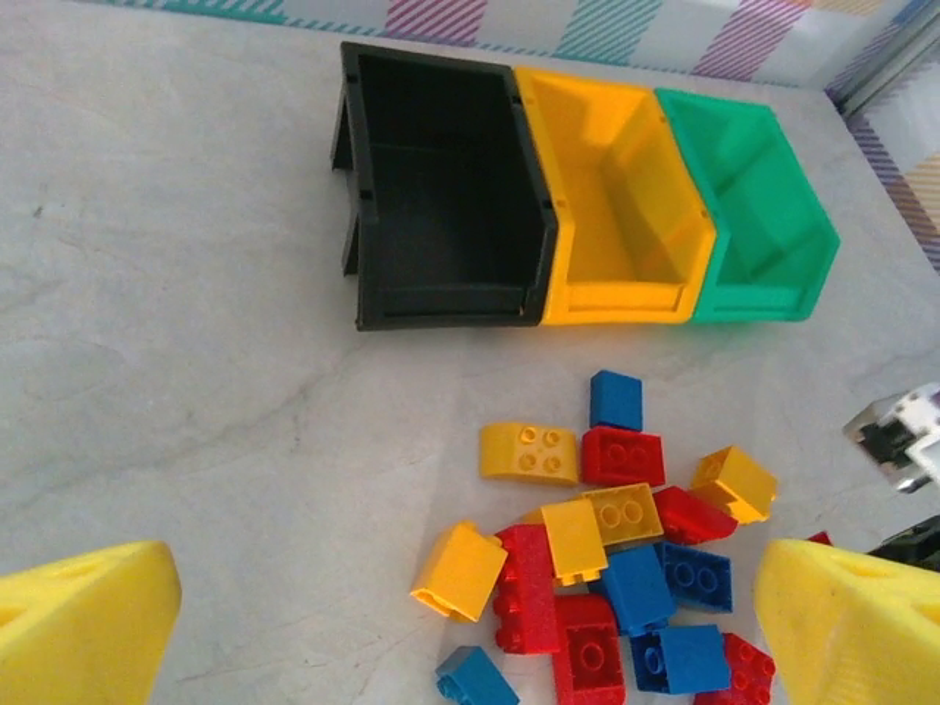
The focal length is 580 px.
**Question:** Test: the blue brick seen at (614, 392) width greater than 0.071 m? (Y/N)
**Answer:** N.

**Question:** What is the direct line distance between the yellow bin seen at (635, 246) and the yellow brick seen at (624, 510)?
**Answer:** ~0.21 m

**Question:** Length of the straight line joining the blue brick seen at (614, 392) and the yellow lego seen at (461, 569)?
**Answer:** Roughly 0.16 m.

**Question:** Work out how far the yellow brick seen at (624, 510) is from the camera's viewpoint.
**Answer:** Maybe 0.35 m.

